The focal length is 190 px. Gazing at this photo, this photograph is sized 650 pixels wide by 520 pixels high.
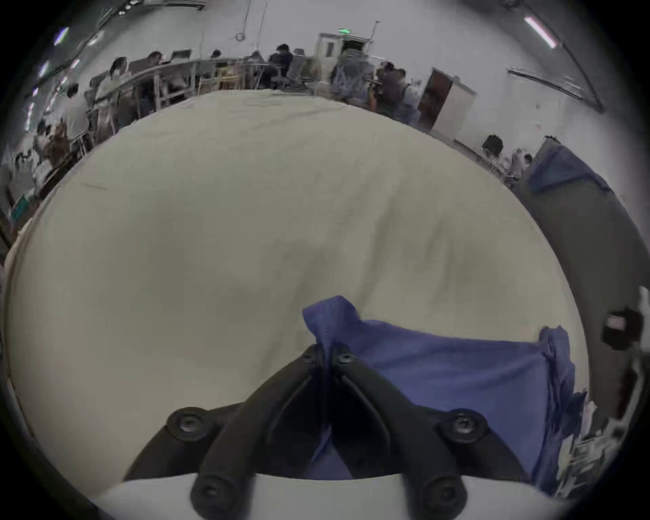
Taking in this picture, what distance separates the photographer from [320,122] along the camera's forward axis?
43.5 cm

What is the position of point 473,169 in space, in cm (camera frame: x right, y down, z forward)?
(68.9, -42.4, 65.6)

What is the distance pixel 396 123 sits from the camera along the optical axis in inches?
28.75

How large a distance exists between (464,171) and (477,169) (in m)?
0.34

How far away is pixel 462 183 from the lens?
1.432 feet

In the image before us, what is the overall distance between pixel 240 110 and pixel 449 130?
7.46m

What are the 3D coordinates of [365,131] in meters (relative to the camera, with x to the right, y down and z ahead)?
(0.115, -0.370, 0.465)

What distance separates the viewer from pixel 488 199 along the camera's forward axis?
44.5 cm

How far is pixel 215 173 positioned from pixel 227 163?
1.18 inches

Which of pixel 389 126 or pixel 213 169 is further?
pixel 389 126

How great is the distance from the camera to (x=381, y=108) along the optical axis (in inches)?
115.79

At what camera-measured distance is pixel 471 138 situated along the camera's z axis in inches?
182.03

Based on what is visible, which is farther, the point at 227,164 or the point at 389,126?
the point at 389,126

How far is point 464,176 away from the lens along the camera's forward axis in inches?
19.64

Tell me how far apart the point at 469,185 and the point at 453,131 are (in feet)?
23.68

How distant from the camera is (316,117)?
1.513 ft

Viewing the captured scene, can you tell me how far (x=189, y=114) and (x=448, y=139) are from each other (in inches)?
285.96

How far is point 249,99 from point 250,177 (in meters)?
0.63

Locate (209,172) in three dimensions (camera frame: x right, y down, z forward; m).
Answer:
(-0.165, -0.126, 0.224)

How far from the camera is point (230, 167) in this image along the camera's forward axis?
23.8cm
